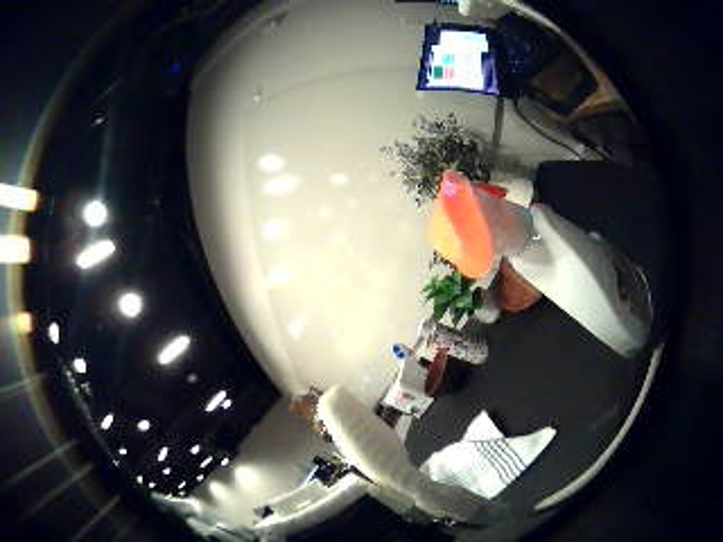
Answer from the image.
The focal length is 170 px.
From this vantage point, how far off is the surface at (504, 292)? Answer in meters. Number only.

0.357

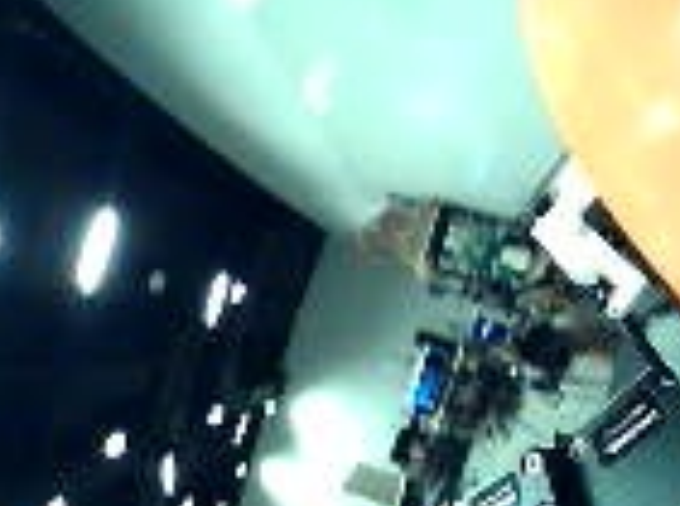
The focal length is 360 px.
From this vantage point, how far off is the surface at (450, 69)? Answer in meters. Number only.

1.132

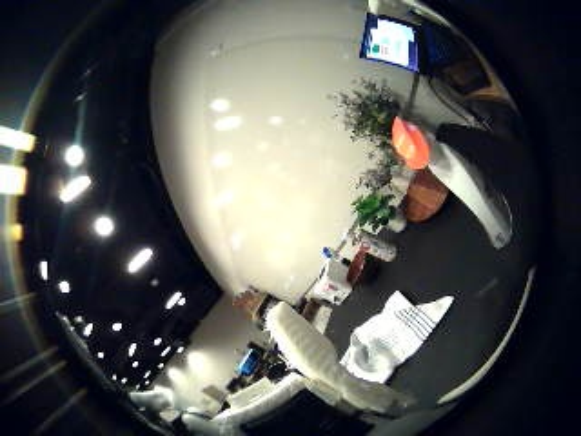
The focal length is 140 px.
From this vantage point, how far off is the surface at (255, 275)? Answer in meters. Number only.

2.071

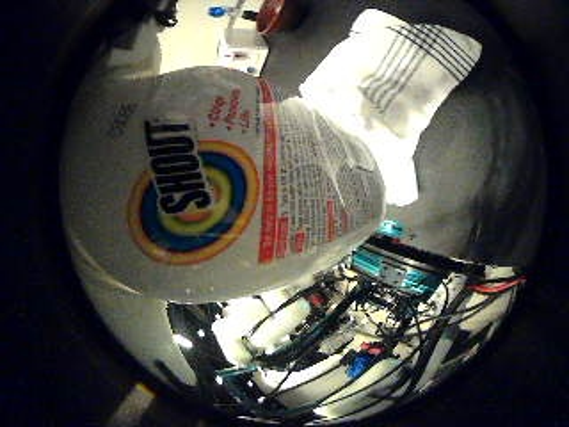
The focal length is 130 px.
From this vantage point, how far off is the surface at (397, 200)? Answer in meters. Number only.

0.197

